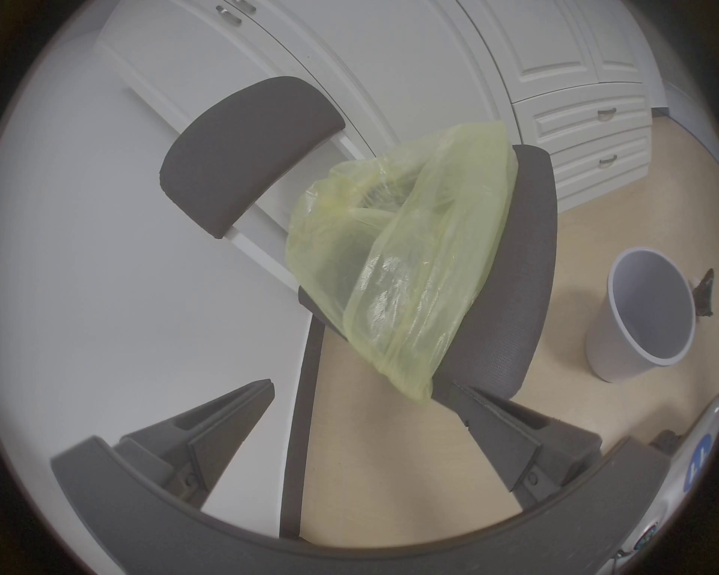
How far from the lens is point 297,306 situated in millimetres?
874

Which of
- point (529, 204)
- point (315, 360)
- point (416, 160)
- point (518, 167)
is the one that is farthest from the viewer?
point (315, 360)

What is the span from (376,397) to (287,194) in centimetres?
71.6

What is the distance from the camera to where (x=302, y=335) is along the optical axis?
84.6cm

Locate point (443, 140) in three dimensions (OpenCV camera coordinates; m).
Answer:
(0.124, -0.218, 0.229)

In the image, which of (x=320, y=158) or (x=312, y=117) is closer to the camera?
(x=312, y=117)

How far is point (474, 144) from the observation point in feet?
0.603

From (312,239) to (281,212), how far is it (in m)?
0.474

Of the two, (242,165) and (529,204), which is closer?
(529,204)

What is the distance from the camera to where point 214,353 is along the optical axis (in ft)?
1.659

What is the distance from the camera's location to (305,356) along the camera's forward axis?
80.3cm

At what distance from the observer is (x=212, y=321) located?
54.1 centimetres

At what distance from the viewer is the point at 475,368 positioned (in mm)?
115

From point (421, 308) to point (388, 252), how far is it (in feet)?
0.165

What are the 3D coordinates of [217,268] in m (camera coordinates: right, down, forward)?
(-0.518, -0.071, 0.611)

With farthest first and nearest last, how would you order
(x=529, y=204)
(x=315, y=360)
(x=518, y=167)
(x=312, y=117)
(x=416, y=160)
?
(x=315, y=360)
(x=312, y=117)
(x=416, y=160)
(x=518, y=167)
(x=529, y=204)

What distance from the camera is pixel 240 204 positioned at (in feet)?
0.949

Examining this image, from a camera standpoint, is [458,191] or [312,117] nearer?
[458,191]

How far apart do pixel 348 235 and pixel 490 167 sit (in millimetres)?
164

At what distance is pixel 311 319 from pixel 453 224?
2.807 ft

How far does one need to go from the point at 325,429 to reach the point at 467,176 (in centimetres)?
82.7

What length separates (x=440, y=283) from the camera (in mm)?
122

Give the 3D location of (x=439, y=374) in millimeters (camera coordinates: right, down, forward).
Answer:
(58, 62, 127)
